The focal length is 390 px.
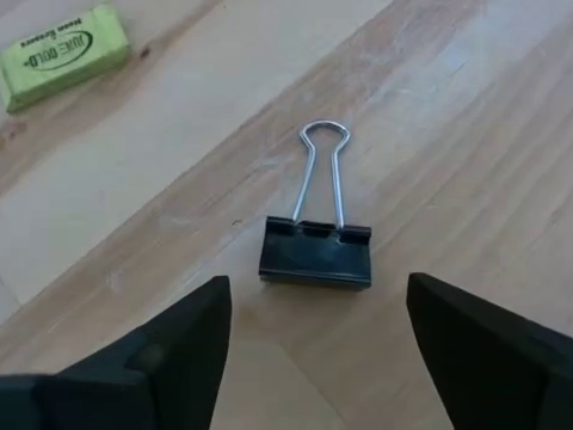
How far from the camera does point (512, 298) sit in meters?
0.111

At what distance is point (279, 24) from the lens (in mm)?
128

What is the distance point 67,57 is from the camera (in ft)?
0.409

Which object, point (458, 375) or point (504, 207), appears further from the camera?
point (504, 207)

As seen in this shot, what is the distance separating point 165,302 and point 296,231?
4.4cm

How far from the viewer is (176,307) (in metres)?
0.083

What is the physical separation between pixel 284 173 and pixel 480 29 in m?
0.081

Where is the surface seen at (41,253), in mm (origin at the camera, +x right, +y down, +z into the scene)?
(-74, 12, 115)

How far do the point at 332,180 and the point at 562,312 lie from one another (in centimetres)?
7.6

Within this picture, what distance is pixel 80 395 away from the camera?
0.041m

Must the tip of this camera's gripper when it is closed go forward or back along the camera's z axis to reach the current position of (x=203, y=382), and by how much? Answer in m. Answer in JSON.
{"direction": "back", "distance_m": 0.029}

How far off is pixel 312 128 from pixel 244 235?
4.0 cm

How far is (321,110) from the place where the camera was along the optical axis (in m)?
0.122

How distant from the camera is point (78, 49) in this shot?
0.125 m

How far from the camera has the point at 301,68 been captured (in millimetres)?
125

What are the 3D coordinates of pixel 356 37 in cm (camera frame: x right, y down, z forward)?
(2.3, -5.8, 12.7)

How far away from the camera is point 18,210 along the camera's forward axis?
0.384 feet

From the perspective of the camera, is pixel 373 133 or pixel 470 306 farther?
pixel 373 133

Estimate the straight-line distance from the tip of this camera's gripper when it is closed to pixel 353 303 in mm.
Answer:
12

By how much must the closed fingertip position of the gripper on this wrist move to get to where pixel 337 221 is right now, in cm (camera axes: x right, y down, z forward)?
(0.6, -1.8, 0.6)

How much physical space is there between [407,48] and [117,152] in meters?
0.099

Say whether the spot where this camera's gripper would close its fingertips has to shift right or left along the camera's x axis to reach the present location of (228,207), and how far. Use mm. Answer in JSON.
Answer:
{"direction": "left", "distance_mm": 26}

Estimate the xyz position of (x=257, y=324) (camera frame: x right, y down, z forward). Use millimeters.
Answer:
(-8, 31, 110)

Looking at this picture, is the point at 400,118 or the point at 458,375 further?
the point at 400,118

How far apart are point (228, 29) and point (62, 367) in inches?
4.57
